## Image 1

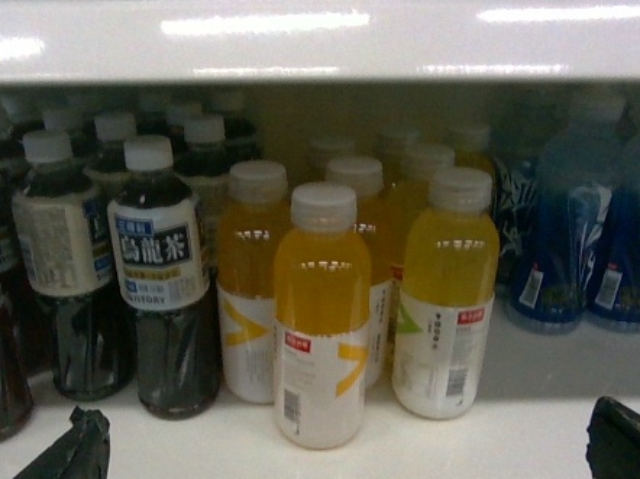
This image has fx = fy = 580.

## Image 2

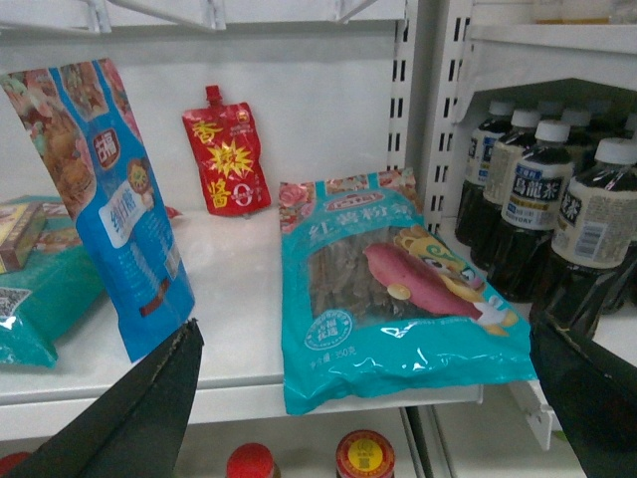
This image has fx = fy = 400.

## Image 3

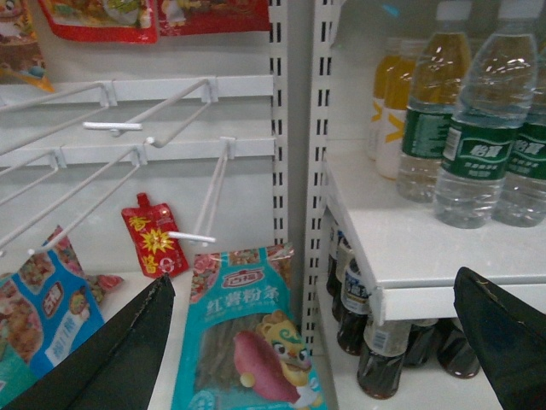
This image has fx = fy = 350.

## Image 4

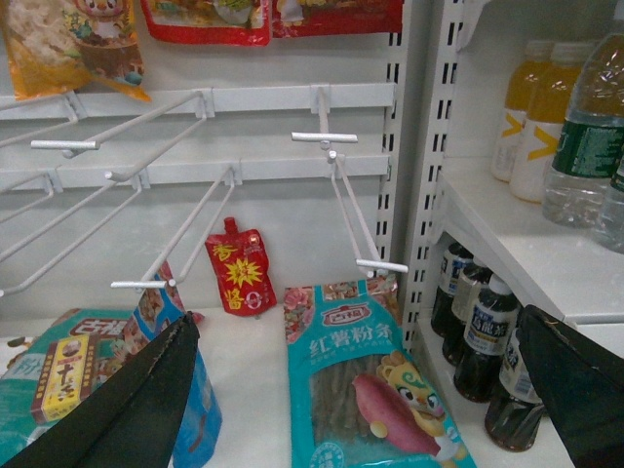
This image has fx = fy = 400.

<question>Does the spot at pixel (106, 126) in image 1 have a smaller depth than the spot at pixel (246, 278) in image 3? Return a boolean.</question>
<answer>true</answer>
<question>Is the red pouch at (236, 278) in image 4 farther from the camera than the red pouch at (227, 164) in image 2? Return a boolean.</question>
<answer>true</answer>
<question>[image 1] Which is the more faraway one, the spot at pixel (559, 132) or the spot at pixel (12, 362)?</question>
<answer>the spot at pixel (559, 132)</answer>
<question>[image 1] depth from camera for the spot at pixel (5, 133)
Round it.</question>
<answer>47 centimetres</answer>
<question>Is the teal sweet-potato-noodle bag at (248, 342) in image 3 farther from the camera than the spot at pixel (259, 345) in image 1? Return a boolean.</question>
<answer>true</answer>
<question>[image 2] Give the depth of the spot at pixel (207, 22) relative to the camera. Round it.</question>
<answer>46 centimetres</answer>
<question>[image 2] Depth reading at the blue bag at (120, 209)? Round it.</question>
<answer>30 centimetres</answer>
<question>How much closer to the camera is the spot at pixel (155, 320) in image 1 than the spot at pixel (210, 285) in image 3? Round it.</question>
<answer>25 centimetres</answer>
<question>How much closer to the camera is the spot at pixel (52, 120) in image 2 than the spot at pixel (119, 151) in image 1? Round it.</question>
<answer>20 centimetres</answer>
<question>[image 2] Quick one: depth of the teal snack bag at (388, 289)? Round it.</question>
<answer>35 centimetres</answer>
